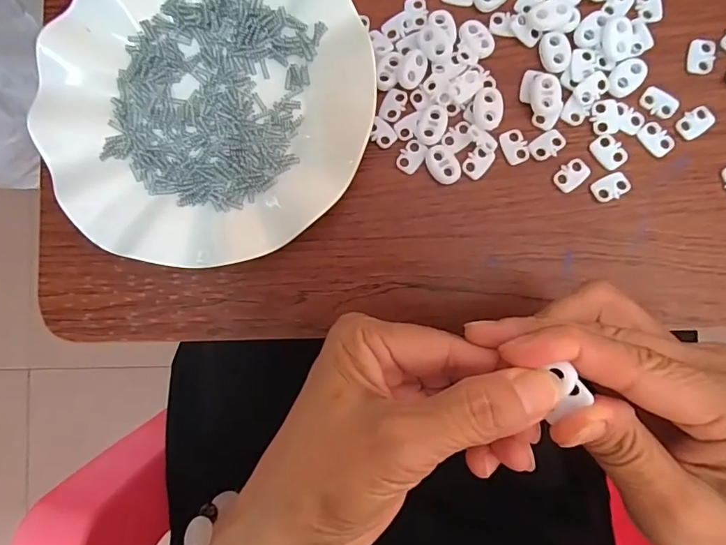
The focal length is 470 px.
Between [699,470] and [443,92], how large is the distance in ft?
0.658

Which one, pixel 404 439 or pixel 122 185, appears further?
pixel 122 185

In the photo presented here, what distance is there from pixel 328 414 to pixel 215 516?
7.3 cm

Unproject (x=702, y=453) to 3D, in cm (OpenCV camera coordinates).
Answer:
(11.8, 6.2, 18.0)

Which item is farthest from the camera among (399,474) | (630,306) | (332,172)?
(332,172)

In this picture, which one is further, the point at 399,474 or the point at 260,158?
the point at 260,158

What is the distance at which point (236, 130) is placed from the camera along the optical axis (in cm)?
26.0

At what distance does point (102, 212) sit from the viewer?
248 millimetres

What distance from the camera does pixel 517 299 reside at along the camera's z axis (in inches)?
10.57

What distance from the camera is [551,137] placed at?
0.264 m

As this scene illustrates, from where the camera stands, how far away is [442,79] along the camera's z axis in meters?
0.259

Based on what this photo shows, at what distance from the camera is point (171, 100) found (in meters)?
0.263

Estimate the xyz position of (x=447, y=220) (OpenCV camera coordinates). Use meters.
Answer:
(0.046, -0.030, 0.267)

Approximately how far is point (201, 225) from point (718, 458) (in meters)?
0.240

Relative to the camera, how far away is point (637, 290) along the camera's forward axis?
26.5 cm

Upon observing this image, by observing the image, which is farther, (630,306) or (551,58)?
(551,58)

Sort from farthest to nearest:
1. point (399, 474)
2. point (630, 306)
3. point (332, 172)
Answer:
point (332, 172), point (630, 306), point (399, 474)

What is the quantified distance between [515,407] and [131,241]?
0.663ft

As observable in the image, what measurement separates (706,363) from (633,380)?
36mm

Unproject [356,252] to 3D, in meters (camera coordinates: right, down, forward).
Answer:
(-0.005, -0.012, 0.269)

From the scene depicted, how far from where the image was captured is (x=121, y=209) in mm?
251

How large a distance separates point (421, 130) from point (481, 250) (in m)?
0.075

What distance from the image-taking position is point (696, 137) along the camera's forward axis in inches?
10.35
